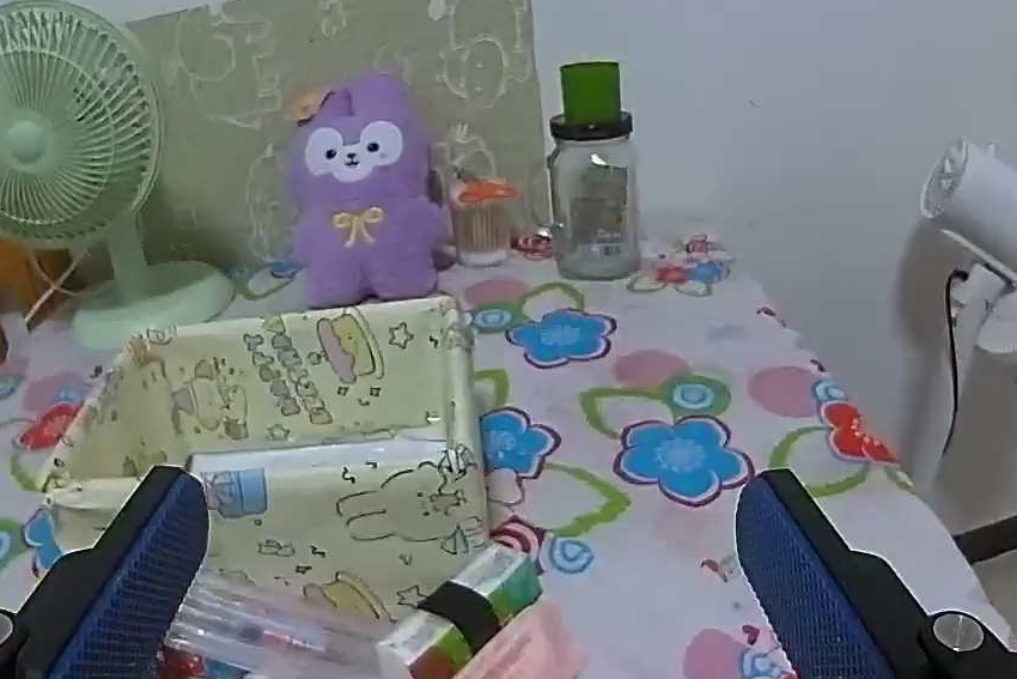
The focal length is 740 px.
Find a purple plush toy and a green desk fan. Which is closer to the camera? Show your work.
Purple plush toy: at (371, 231), depth: about 63.6 cm
Green desk fan: at (46, 117), depth: about 49.7 cm
Depths: 49.7 < 63.6
Closer to the camera: green desk fan
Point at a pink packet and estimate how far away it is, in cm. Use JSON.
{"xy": [524, 670], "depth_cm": 25.9}
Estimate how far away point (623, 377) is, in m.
0.495
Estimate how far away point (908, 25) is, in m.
0.693
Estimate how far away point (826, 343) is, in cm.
84.0
